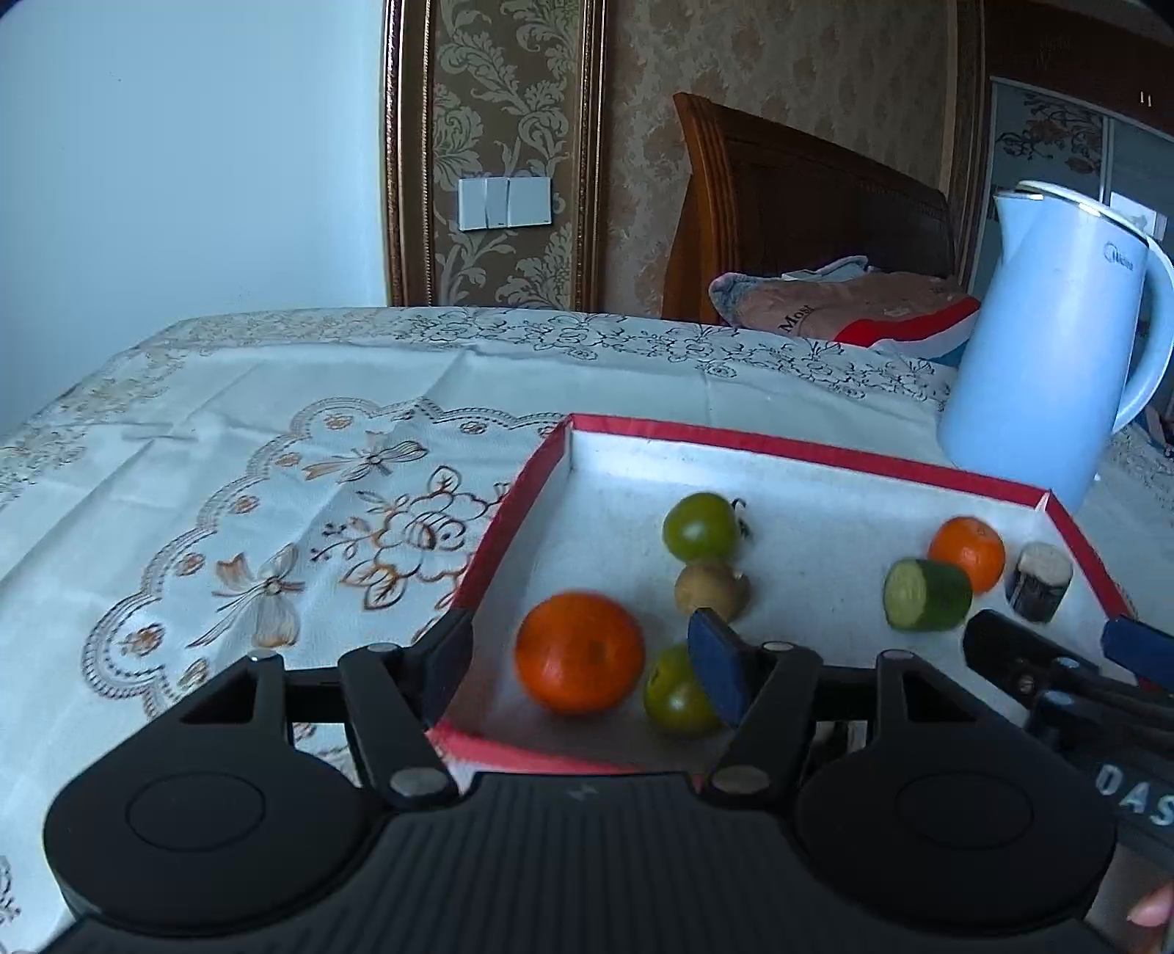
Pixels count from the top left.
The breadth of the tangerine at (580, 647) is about 4.4 centimetres.
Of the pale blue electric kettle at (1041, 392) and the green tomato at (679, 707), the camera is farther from the pale blue electric kettle.
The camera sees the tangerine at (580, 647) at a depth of 17.1 centimetres.
